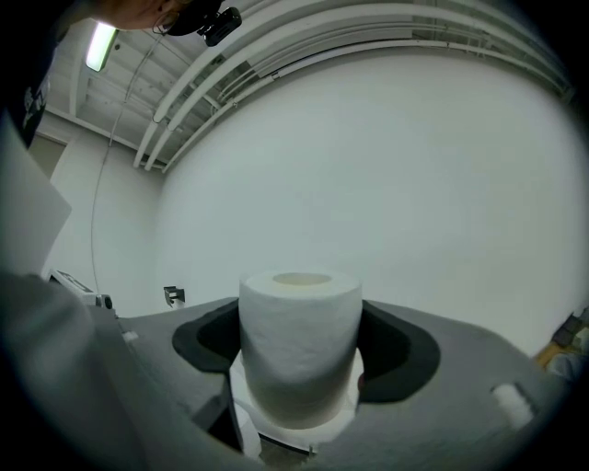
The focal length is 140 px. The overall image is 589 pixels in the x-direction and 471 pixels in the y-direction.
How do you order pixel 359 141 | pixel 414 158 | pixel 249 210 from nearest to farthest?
1. pixel 414 158
2. pixel 359 141
3. pixel 249 210

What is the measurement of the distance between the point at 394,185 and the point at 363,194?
107 mm

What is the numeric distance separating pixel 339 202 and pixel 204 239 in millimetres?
747

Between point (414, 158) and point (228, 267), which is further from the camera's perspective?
point (228, 267)

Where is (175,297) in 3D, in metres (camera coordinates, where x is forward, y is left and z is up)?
(0.773, 0.878, -0.472)

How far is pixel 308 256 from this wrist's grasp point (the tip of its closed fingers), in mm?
357

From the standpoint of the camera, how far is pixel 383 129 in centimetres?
40.6

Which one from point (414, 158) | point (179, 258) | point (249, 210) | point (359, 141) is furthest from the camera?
point (179, 258)

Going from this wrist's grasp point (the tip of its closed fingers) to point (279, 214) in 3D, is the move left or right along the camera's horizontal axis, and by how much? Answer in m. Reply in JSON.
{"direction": "left", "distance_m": 0.056}

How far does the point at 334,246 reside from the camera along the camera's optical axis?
1.409ft

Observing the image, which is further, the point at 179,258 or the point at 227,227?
the point at 179,258

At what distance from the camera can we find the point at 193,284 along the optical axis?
0.73 metres

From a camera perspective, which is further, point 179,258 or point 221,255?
point 179,258

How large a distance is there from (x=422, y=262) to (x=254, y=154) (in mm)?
848

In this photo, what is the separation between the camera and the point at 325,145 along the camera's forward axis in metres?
0.50

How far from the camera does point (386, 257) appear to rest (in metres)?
0.36

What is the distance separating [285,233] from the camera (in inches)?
19.98

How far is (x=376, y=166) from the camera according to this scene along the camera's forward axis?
0.40 metres

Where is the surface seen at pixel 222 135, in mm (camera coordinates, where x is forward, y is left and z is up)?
(892, 580, 773)

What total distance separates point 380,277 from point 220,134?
1386 mm

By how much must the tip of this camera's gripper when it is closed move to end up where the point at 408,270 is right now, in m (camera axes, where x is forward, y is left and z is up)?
(0.221, -0.330, -0.056)

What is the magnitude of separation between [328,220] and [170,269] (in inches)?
51.72

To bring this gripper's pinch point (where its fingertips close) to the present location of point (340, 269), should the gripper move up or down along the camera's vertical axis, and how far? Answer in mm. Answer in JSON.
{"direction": "down", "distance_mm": 58}

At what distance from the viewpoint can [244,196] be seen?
24.95 inches

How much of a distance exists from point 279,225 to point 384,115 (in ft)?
2.08

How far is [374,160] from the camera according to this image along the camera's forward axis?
410mm

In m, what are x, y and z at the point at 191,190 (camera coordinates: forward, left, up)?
(0.929, 0.822, 0.336)
